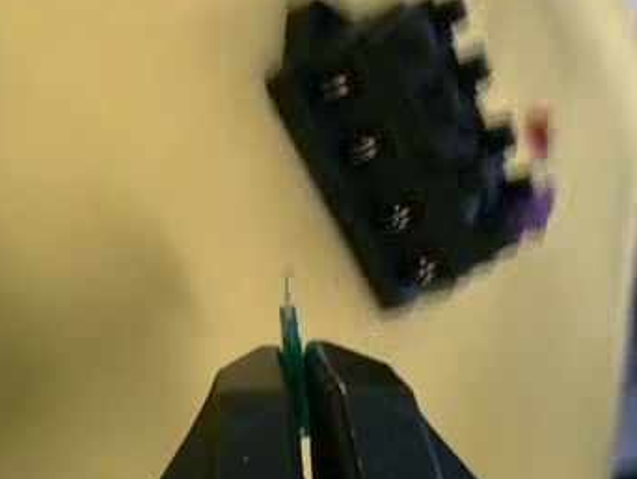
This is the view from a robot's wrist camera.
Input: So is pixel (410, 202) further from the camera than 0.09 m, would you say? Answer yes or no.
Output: Yes
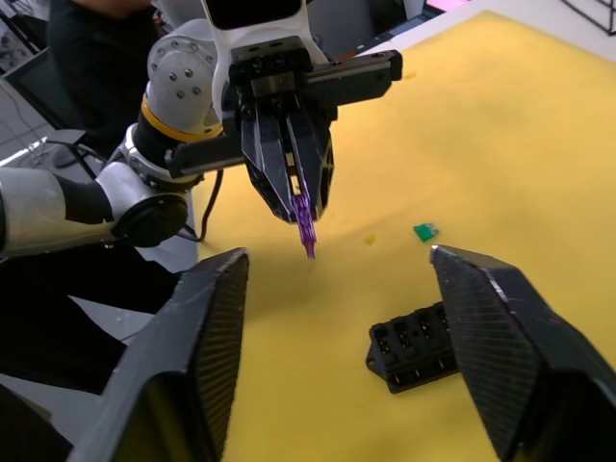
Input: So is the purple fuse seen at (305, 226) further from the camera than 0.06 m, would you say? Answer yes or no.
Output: Yes
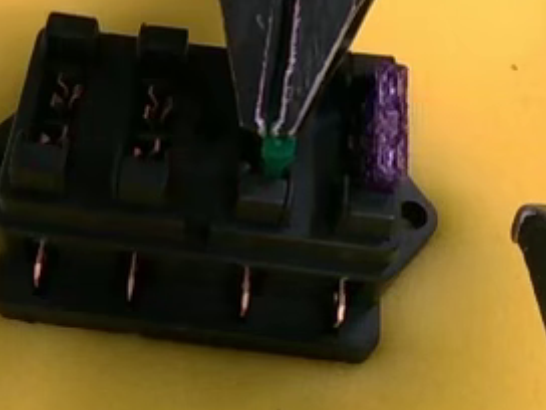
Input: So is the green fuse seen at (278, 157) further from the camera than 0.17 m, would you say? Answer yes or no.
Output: No
